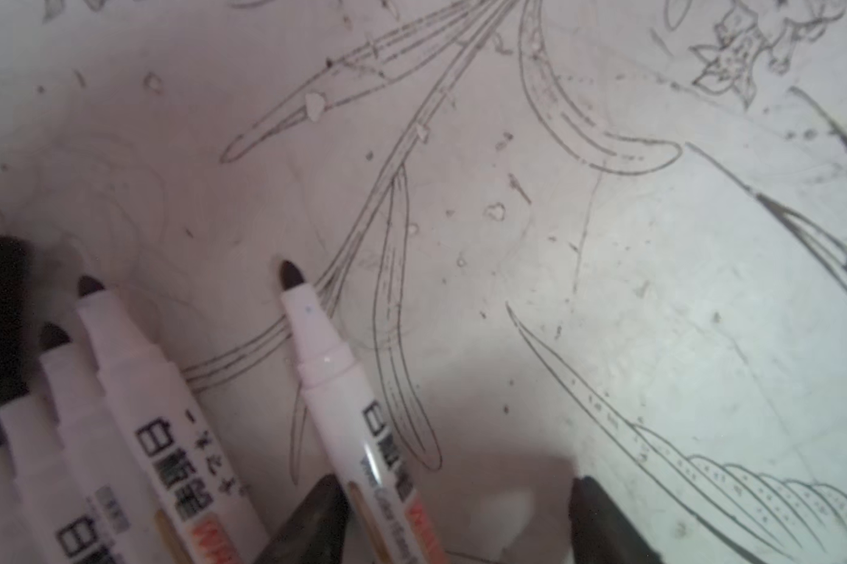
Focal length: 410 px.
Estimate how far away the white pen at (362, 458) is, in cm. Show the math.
Real size ≈ 1.4 cm
Edges: (335, 471), (397, 443)
Size in the image = √((397 − 335)² + (471 − 443)²) = 68 px
Distance = focal length × real size / size in the image = 410 × 1.4 / 68 = 8.4 cm
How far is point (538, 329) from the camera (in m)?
0.095
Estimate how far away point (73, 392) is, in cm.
8.8
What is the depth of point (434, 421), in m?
0.096
